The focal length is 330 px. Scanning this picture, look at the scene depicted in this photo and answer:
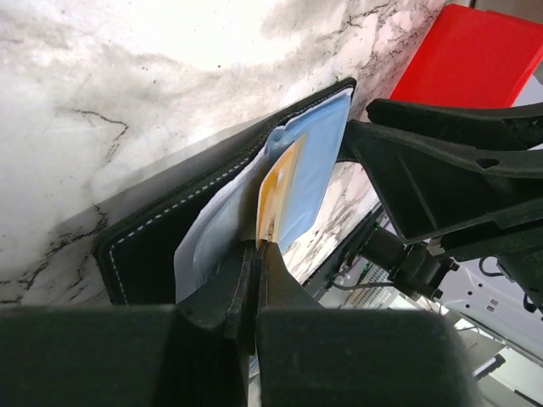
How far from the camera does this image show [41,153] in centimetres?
6.9

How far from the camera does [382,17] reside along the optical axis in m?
0.174

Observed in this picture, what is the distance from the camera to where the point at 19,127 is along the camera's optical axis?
0.209 ft

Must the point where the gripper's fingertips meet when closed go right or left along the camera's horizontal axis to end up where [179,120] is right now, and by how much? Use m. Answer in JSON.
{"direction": "left", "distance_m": 0.021}

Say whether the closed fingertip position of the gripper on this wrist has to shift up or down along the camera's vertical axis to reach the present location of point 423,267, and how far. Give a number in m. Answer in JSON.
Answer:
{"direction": "down", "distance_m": 0.072}

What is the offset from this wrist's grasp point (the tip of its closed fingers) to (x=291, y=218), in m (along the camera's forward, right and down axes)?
(0.045, 0.017, -0.013)

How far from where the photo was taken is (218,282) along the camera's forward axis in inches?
3.74

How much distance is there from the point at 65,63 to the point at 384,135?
0.159 meters

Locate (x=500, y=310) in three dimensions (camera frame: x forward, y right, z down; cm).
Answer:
(44.5, 30.5, 14.0)

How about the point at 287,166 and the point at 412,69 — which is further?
the point at 412,69

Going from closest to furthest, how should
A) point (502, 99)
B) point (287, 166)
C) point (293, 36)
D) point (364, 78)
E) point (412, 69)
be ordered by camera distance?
1. point (293, 36)
2. point (287, 166)
3. point (364, 78)
4. point (502, 99)
5. point (412, 69)

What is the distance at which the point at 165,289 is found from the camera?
0.373 feet

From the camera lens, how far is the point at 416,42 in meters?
0.249

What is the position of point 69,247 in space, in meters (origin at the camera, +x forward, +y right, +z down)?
(0.088, -0.055, 0.011)

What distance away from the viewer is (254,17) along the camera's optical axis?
0.099m

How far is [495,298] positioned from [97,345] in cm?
53.9

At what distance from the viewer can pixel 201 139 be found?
10.9cm

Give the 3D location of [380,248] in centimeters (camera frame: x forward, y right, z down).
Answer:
(54.4, 17.4, 6.6)

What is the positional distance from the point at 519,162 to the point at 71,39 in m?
0.172

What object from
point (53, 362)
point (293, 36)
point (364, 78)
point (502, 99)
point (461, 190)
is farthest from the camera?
point (502, 99)

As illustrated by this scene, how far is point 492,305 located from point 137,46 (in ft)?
1.734

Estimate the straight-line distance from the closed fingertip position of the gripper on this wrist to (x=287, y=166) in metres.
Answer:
0.039

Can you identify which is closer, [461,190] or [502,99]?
[461,190]

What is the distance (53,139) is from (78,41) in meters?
0.021

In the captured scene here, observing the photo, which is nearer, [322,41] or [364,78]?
[322,41]

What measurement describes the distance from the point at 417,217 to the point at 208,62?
0.154 m

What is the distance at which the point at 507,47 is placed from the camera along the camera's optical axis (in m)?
0.243
